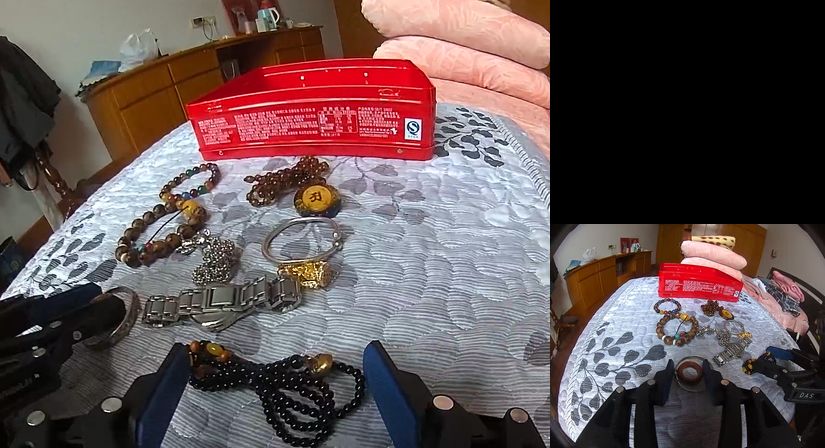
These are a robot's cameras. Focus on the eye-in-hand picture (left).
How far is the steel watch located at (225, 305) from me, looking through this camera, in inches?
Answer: 5.6
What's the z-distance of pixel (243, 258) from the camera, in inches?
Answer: 7.1
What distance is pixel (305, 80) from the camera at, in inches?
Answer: 17.1
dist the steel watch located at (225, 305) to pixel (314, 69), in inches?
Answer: 16.3
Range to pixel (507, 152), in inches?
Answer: 9.3
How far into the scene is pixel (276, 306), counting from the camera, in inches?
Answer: 5.5
